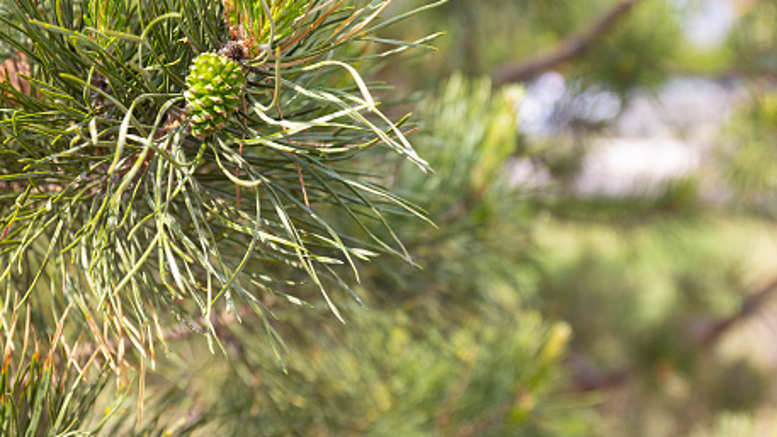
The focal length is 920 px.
[request] Does the green pine cone at (213,92) measure less than 1 cm from side to side? Reply YES or NO.
[reply] NO
[request] How long is the green pine cone at (213,92) physically? Answer in a sentence.
[reply] I make the green pine cone at (213,92) about 3.4 cm.
